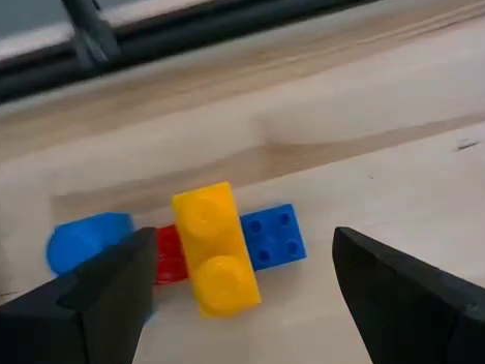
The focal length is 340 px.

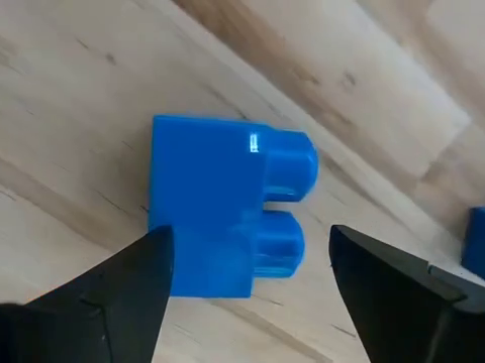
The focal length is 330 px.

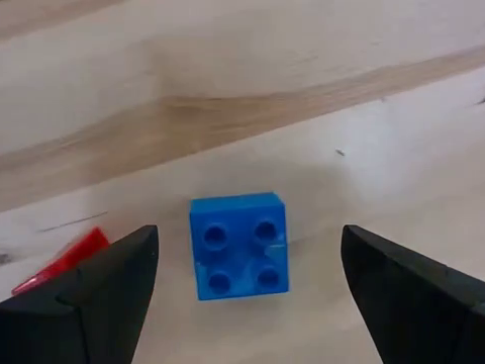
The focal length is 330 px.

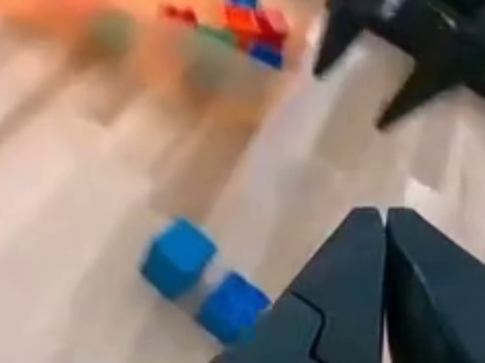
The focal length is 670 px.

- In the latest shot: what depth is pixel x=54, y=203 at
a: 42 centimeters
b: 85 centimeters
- a: 42 centimeters
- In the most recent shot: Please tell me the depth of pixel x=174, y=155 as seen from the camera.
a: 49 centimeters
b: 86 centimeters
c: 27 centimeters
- a: 49 centimeters
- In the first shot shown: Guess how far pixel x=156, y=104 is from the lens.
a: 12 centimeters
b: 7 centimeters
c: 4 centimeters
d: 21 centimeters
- d: 21 centimeters
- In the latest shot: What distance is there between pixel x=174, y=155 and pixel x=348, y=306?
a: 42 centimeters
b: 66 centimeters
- a: 42 centimeters
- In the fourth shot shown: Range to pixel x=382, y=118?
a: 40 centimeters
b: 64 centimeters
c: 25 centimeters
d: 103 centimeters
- a: 40 centimeters
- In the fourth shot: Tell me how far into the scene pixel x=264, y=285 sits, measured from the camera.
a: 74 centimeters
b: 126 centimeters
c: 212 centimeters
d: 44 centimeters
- d: 44 centimeters
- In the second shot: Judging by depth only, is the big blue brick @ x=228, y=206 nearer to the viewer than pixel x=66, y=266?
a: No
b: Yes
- b: Yes
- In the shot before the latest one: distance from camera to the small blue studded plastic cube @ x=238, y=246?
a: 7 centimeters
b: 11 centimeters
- b: 11 centimeters
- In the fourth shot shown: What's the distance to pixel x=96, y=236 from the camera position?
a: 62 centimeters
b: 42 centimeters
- b: 42 centimeters
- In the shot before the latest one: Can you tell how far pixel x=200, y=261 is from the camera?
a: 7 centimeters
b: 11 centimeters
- b: 11 centimeters
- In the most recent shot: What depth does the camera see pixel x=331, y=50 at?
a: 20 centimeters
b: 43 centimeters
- b: 43 centimeters
